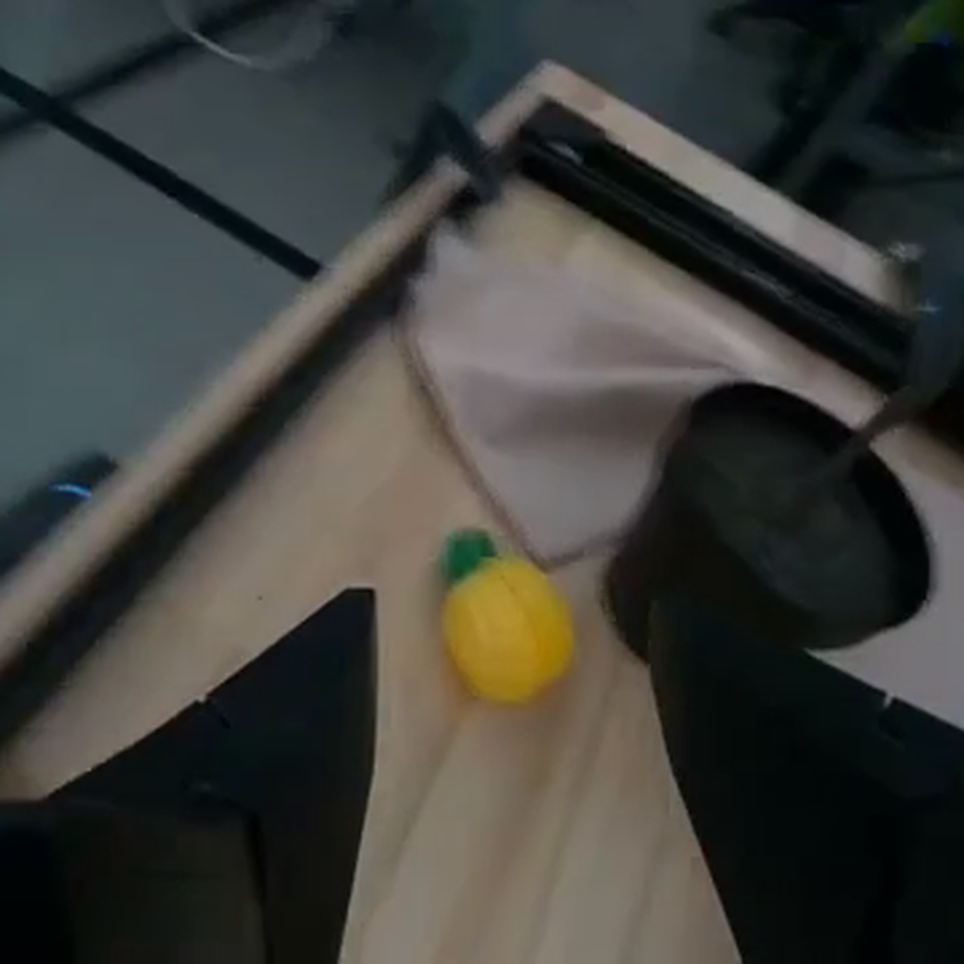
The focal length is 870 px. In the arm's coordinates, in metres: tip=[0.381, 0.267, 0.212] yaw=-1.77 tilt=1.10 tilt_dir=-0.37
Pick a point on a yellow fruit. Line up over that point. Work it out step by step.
Yellow fruit: at (507, 630)
Where the gripper would land: below the image
Gap right in the image ≈ 0.074 m
Gap up in the image ≈ 0.123 m
Image right, in the arm's axes = (cos(yaw), sin(yaw)) = (cos(-1.77), sin(-1.77)) = (-0.198, -0.980)
Image up, in the arm's axes = (-sin(yaw), cos(yaw)) = (0.980, -0.198)
Move = gap right × image right + gap up × image up = 0.074 × (-0.198, -0.980) + 0.123 × (0.980, -0.198) = (0.106, -0.097) m
New position = tip + move = (0.381, 0.267) + (0.106, -0.097) = (0.487, 0.170) m
Distance to move = √(0.106² + (-0.097)²) = 0.144 m
Lined up before the move (within 0.02 m)? 0.144 ≥ 0.02, so no
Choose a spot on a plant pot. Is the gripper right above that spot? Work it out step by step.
Plant pot: at (769, 536)
Where the gripper would land: below the image
Gap right in the image ≈ 0.169 m
Gap up in the image ≈ 0.155 m
Image right, in the arm's axes = (cos(yaw), sin(yaw)) = (cos(-1.77), sin(-1.77)) = (-0.198, -0.980)
Image up, in the arm's axes = (-sin(yaw), cos(yaw)) = (0.980, -0.198)
Move = gap right × image right + gap up × image up = 0.169 × (-0.198, -0.980) + 0.155 × (0.980, -0.198) = (0.118, -0.196) m
New position = tip + move = (0.381, 0.267) + (0.118, -0.196) = (0.499, 0.071) m
Distance to move = √(0.118² + (-0.196)²) = 0.229 m
Lined up (within 0.02 m)? 0.229 ≥ 0.02, so no
